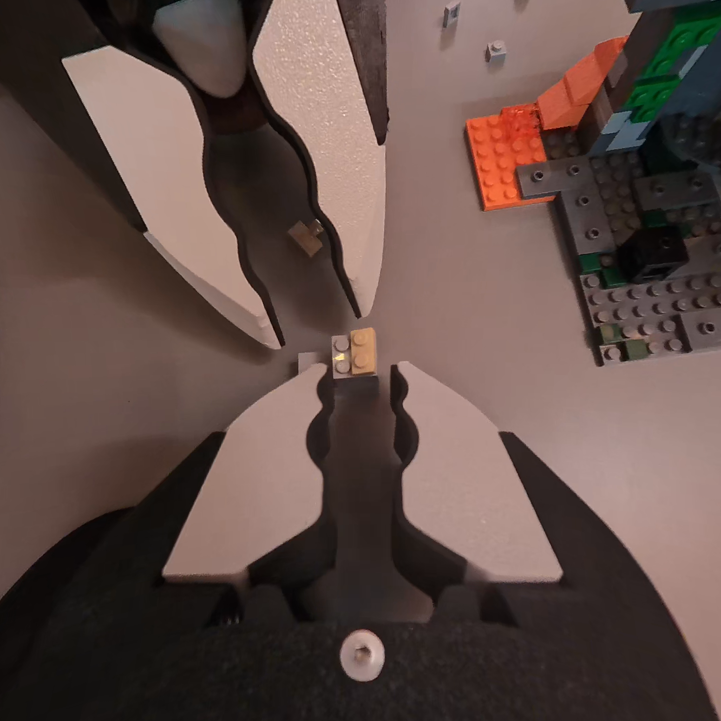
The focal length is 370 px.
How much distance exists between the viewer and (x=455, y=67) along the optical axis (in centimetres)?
20.6

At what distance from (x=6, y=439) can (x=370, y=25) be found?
209 millimetres

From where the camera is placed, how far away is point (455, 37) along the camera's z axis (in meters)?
0.211

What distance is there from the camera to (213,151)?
0.201m

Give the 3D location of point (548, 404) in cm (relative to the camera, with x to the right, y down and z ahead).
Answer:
(7.7, 1.9, 15.2)

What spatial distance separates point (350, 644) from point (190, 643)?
0.85 inches

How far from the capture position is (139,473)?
6.10 inches

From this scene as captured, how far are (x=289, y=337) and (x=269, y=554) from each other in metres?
0.115

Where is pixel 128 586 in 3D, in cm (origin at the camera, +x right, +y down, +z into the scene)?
(-3.8, 3.7, 5.8)

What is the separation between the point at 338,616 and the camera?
0.437 ft

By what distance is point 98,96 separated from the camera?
0.339ft

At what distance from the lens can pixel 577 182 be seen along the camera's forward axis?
0.173 meters

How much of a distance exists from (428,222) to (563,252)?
2.43 inches

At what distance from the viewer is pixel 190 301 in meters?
0.177

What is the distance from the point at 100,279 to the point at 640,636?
0.742 ft

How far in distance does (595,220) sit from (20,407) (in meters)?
0.266

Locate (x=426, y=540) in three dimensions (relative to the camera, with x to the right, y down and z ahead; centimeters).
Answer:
(1.2, 3.3, 6.5)

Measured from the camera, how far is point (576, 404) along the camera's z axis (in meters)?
0.151
